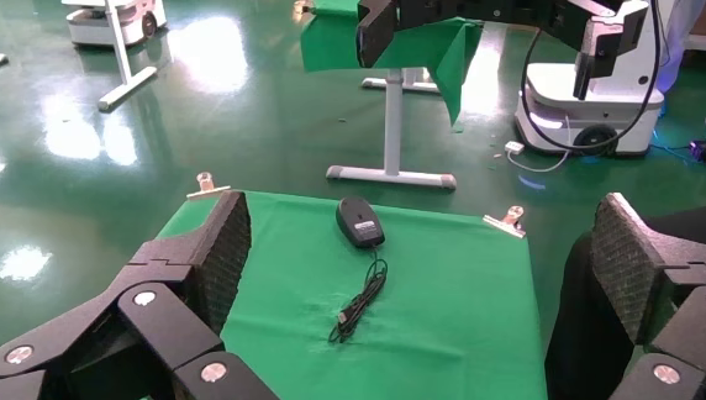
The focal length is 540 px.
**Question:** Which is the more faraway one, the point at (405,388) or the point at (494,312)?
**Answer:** The point at (494,312)

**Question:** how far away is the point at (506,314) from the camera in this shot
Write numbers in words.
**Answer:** Seventy-nine centimetres

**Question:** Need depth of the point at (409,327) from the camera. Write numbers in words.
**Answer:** Seventy-seven centimetres

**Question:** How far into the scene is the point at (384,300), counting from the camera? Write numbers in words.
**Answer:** Eighty-one centimetres

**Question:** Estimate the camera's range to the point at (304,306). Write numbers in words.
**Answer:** Eighty centimetres

